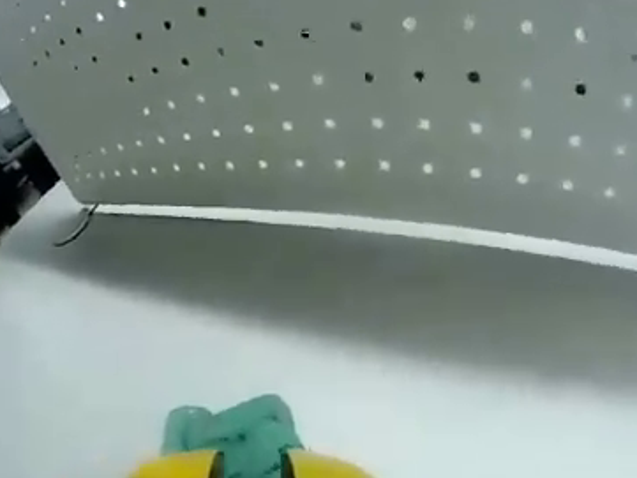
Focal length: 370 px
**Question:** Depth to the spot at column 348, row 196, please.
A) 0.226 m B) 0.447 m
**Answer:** A

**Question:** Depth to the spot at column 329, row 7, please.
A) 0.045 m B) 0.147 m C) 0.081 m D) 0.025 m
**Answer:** B

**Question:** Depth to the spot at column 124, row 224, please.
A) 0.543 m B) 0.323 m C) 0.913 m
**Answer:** B

